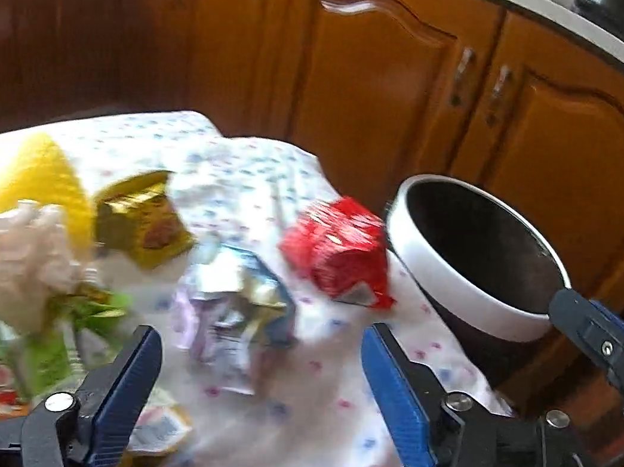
Q: Relative to the red wrapper at pixel <338, 248>, is the silvery crumpled wrapper at pixel <233, 314> on the left or the right in the image?
A: Left.
Q: From the viewpoint of the camera, is the gold packet at pixel <141, 219> to the right or left of the white paper wad at pixel <22, 260>?
A: Right.
Q: Relative to the photo, should the silvery crumpled wrapper at pixel <233, 314> be pushed down or up so it arrives at the gold packet at pixel <141, 219>?
A: Up.
Q: Does the red wrapper at pixel <338, 248> measure narrower than 50 mm? Return a boolean.
A: False
